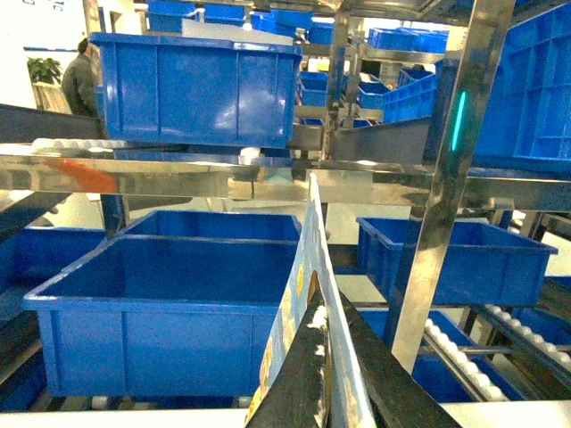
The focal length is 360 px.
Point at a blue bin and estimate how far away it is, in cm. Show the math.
Pixel: (241, 106)
Opposite edges: (104, 86), (294, 96)
Apparent span = √((294 - 104)² + (96 - 86)²) = 190 px
Physical span ≈ 31.9 cm
Depth = focal length × physical span / apparent span = 360 × 31.9 / 190 = 60.4 cm
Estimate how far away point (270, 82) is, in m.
0.62
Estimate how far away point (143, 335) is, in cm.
52.9
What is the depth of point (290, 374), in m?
0.07
